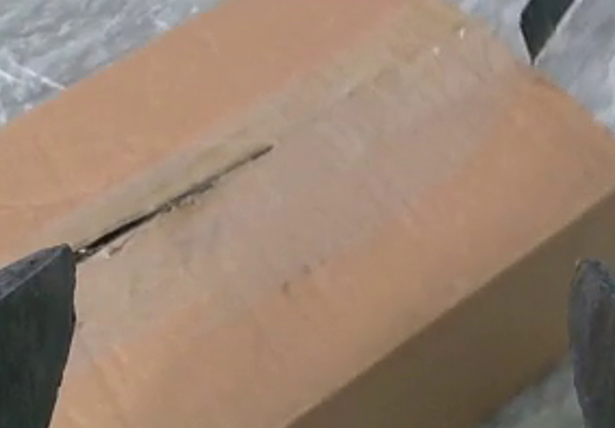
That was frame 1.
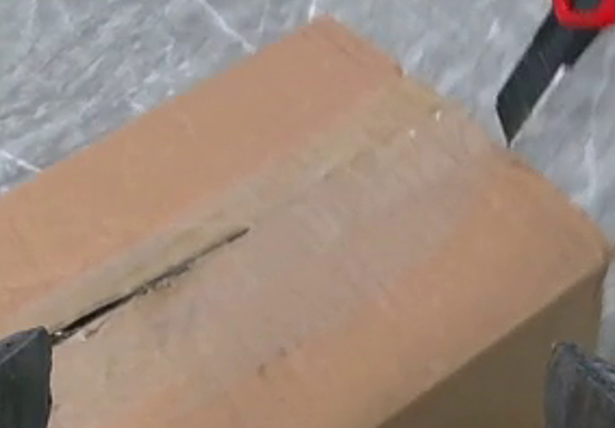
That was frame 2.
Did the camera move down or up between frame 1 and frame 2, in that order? up
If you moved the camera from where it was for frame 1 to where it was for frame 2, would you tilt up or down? up
